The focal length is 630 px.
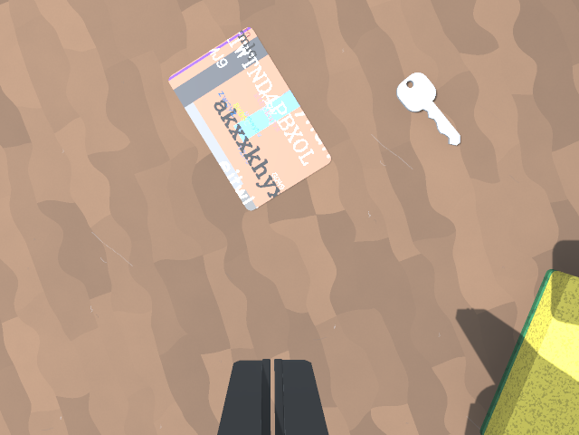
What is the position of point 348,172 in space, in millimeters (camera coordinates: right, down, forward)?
(32, -24, 344)

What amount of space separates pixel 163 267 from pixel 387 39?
174mm

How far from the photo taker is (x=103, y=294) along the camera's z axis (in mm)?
348

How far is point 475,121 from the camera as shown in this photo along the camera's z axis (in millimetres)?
342

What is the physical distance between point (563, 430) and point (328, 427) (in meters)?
0.119

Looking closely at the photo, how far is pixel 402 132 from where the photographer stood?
0.342 meters

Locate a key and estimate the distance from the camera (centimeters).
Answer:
(424, 101), 33.8 centimeters

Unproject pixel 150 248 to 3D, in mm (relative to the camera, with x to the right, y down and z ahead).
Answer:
(-77, 17, 347)

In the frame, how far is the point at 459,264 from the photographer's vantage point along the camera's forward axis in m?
0.345

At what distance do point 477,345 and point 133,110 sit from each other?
0.749ft

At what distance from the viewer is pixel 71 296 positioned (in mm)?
348

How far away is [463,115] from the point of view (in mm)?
342

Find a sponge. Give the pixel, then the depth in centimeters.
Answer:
(577, 364), 31.6 centimeters

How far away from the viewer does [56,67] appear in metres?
0.342

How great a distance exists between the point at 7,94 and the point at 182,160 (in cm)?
10.4

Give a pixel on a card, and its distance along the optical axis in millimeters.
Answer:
(250, 119), 342 millimeters

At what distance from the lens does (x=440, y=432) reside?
1.148 ft
